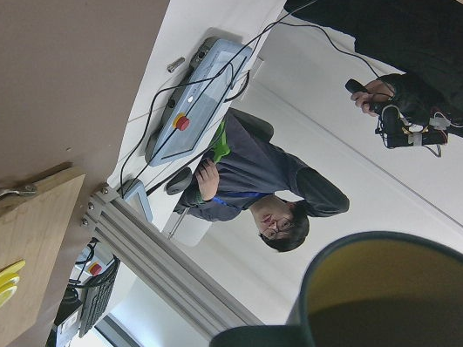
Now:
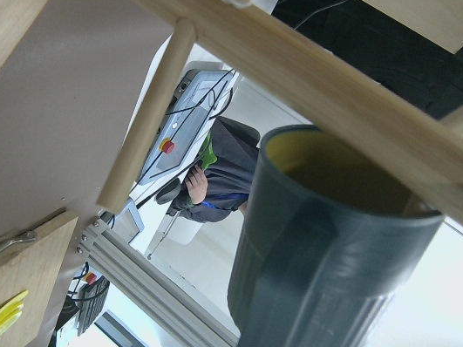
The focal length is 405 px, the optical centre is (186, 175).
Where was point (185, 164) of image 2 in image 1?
[198, 150]
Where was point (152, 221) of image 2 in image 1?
[160, 213]
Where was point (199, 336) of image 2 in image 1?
[223, 319]
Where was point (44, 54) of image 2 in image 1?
out of view
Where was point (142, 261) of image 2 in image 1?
[157, 233]
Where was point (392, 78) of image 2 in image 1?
[420, 62]
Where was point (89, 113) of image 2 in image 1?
[103, 34]
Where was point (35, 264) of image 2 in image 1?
[34, 227]
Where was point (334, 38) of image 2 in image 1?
[357, 21]
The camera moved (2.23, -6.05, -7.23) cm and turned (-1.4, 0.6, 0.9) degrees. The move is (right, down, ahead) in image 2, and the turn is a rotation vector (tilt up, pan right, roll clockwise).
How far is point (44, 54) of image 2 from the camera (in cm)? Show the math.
Same point in image 1: out of view, so can't triangulate
Depth ≈ 29.2 cm
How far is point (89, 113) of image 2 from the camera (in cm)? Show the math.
Same point in image 1: (103, 34)
Lens distortion: small
Corrected for the turn = (103, 34) rotated by (1.4, -0.6, -0.9) degrees = (96, 24)
Disparity in y = 24 - 113 = -89 px
Pixels from centre = 24 - 175 = -151 px
Depth = (focal length · move down - pixels from centre · move ahead) / disparity = (405 · (-6.05) - (-151) · (-7.23)) / (-89) = (-2450.25 - 1091.73) / (-89) = -3541.98 / (-89) = 39.8 cm
